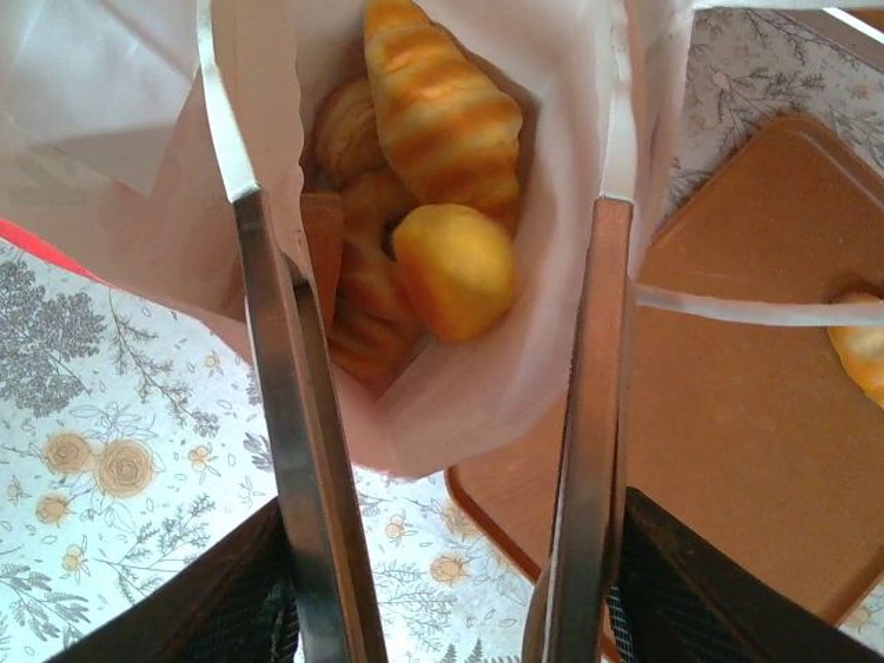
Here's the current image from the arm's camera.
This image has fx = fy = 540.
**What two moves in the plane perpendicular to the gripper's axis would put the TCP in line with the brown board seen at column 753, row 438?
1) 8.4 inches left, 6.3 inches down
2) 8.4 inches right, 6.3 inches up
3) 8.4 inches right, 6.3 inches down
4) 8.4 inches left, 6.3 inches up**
3

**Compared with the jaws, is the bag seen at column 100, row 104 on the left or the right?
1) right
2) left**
2

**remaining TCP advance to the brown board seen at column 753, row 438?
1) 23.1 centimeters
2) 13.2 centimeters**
1

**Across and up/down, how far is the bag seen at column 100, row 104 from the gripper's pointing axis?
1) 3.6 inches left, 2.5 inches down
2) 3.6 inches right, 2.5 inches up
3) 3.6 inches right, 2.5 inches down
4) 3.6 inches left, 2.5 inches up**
4

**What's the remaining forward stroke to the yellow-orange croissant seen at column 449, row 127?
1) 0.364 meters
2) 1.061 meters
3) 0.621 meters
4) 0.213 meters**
4

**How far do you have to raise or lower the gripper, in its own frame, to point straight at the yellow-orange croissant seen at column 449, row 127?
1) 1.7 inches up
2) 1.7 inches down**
1

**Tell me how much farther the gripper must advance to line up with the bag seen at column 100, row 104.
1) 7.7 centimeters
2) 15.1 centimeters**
1

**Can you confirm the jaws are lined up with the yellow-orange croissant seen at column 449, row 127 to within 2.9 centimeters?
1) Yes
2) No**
2

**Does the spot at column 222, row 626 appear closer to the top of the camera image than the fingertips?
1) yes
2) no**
2

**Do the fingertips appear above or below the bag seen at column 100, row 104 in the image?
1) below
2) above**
1

